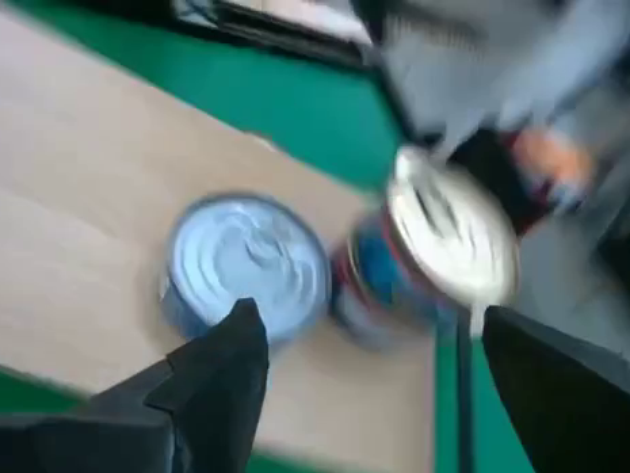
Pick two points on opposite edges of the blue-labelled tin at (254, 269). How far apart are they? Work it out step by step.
Physical size ~ 8.3 cm
Edge pixels: (168, 260), (329, 278)
Size in the image = sqrt((329 - 168)**2 + (278 - 260)**2) = 162 px
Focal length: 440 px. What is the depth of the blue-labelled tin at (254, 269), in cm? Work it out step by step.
Distance from the camera = focal length * physical size / size in the image = 440 * 8.3 / 162 = 22.5 cm
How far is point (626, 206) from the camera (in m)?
2.641
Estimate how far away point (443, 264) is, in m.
0.215
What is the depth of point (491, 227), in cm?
25.2
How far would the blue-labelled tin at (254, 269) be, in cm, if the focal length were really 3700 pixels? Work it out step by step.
Distance from the camera = focal length * physical size / size in the image = 3700 * 8.3 / 162 = 189.6 cm
